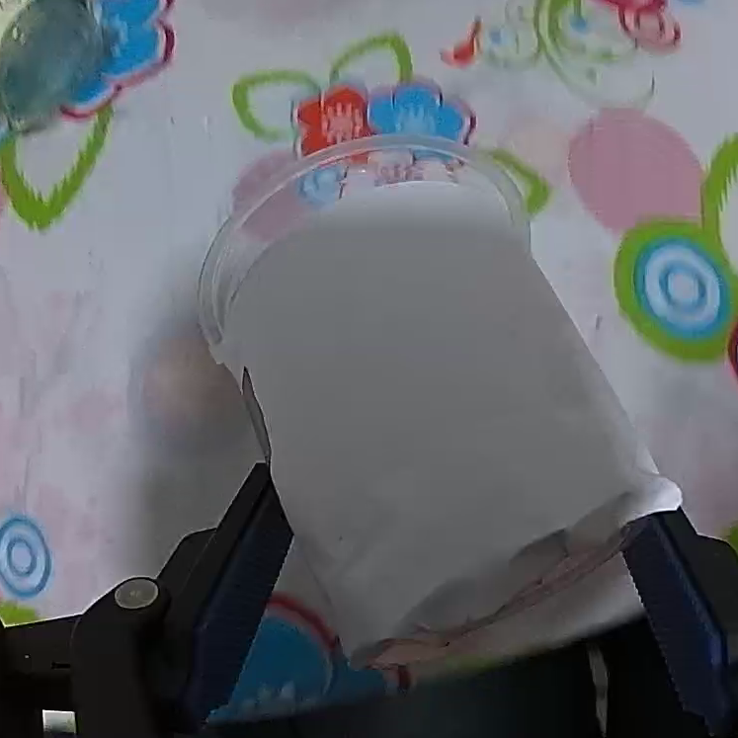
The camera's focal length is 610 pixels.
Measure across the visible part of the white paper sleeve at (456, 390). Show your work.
Physical size ≈ 5.4 cm
Endpoints: (282, 500), (569, 320)
Size in the image = √((569 - 282)² + (500 - 320)²) = 339 px
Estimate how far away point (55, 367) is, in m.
0.18
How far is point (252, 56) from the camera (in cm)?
23.4
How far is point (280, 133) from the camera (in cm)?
22.0
